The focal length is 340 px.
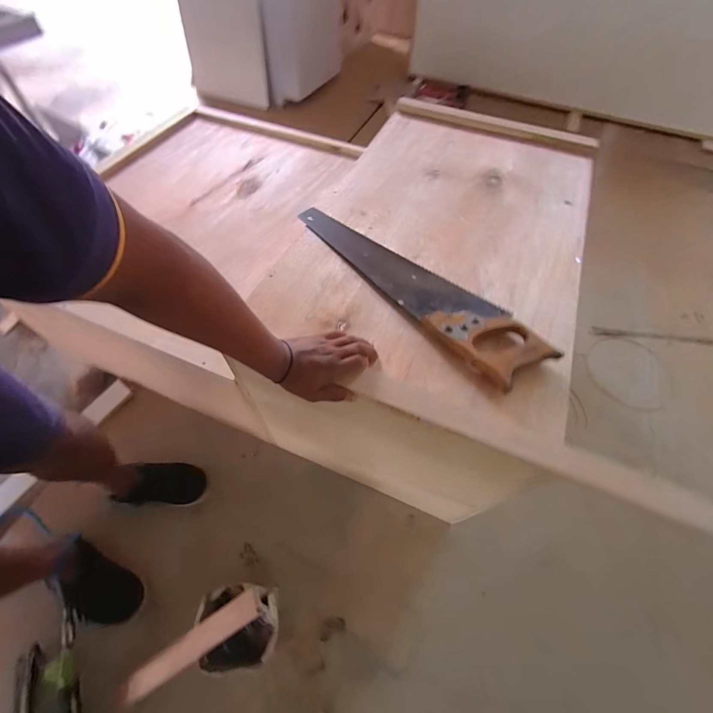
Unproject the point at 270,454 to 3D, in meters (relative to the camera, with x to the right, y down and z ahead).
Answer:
(-0.246, 0.280, 0.974)

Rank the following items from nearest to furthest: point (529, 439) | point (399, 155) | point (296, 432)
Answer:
1. point (529, 439)
2. point (296, 432)
3. point (399, 155)

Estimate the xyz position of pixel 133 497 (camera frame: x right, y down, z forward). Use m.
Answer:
(-0.540, 0.341, 0.826)

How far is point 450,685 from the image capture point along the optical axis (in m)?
0.714

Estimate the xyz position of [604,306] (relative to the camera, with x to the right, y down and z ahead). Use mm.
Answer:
(929, -187, 1280)

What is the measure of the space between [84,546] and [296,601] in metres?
0.514

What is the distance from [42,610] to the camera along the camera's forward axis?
886 mm

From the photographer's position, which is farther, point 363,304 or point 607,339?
point 607,339

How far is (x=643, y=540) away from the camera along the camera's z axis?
88.5 centimetres

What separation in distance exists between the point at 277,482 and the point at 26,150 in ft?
2.940

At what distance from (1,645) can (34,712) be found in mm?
327

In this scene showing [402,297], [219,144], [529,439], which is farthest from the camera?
[219,144]

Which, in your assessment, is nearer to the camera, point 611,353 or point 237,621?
point 237,621

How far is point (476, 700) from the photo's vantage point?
68.1cm

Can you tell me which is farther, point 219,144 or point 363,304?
point 219,144

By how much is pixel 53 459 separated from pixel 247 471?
0.488 metres

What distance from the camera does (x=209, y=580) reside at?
0.808 meters

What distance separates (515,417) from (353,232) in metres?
0.451

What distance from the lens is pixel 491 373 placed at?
0.487 metres

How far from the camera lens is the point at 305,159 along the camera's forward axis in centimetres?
109.5

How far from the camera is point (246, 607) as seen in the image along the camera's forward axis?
24.03 inches

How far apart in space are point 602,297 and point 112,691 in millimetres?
1799

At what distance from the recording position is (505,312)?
564 millimetres
